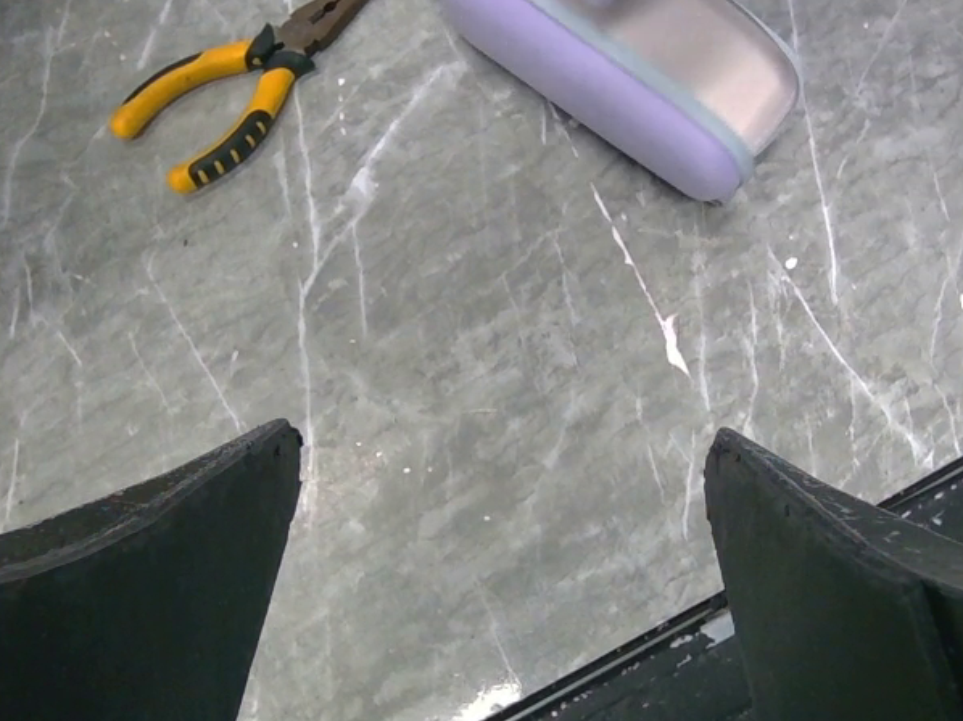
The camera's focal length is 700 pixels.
Along the tool's pointing axis, how far past the tip is the case at <659, 65>?
A) 51.6 centimetres B) 11.4 centimetres C) 24.3 centimetres D) 5.4 centimetres
C) 24.3 centimetres
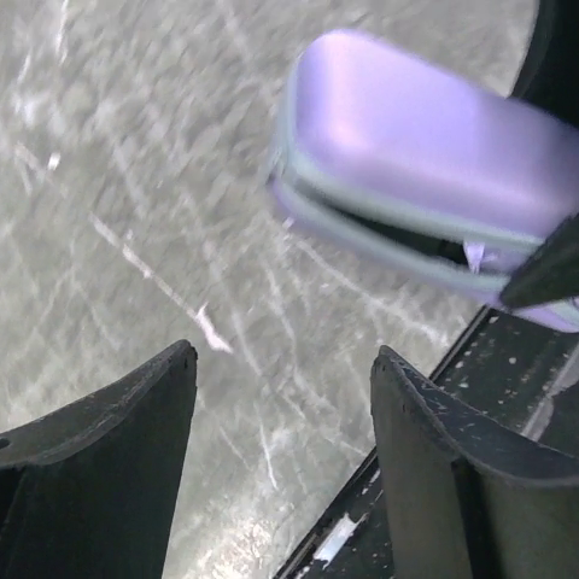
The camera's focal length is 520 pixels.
Along the tool's pointing axis, how far past the tip is the case?
A) 2.6 centimetres B) 5.1 centimetres C) 0.7 centimetres D) 1.3 centimetres
B) 5.1 centimetres
